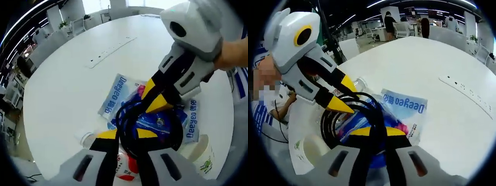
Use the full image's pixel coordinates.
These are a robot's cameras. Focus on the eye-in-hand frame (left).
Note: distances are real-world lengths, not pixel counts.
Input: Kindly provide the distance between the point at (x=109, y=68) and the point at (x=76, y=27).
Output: 2249 mm
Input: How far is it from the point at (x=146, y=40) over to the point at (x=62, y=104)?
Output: 431 mm
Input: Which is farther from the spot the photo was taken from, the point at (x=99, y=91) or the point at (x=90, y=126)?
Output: The point at (x=99, y=91)
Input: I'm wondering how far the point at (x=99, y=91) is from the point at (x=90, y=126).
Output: 90 mm
